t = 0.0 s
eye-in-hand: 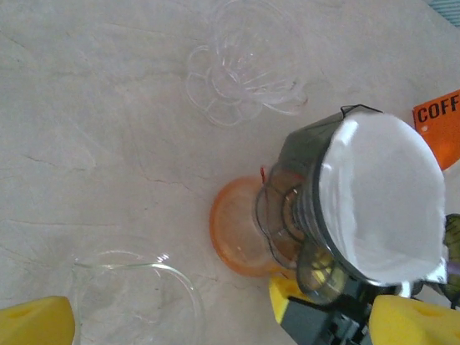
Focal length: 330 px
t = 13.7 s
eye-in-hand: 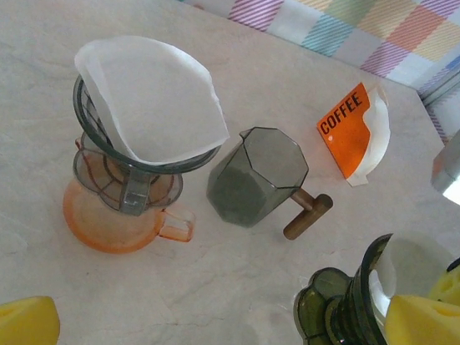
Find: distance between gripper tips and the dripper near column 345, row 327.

16.9 cm

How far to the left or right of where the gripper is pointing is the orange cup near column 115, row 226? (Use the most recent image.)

10.8 cm to the left

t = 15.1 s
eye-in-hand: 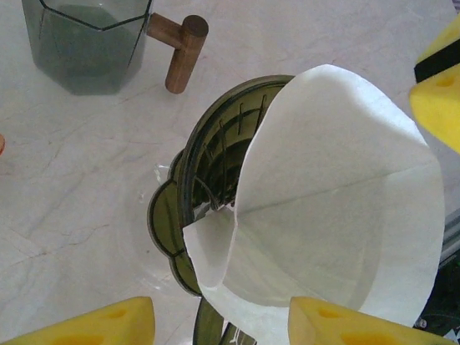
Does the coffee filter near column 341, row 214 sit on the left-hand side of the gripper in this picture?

No

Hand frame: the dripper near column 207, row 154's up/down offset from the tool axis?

2.9 cm up

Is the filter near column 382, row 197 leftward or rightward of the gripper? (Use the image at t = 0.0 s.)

Right

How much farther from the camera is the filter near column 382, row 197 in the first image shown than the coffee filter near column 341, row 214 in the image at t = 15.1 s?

5.3 cm

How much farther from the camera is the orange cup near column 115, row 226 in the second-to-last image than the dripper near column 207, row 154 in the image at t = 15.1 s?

21.7 cm

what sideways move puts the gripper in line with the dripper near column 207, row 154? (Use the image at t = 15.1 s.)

0.5 cm to the left

